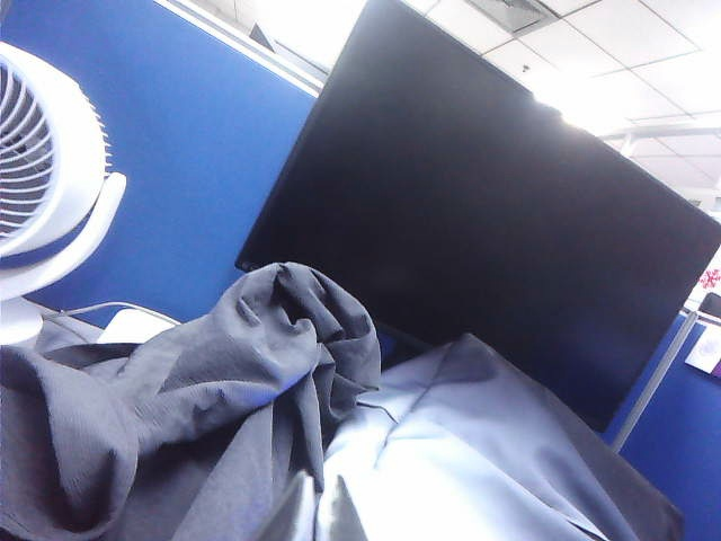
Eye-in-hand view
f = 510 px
### Work out how far the large black screen at [484, 204] is from the camera's viewpoint. Roughly is fine. Tell me briefly.
About 67 cm.

### Compute the depth of pixel [420, 289] in camera coordinates. Roughly is fine. Tell me briefly.
Roughly 68 cm from the viewpoint.

### From this vantage point, how far off is pixel [92, 401]? Roughly is fine. Tell me briefly.
It's about 28 cm away.

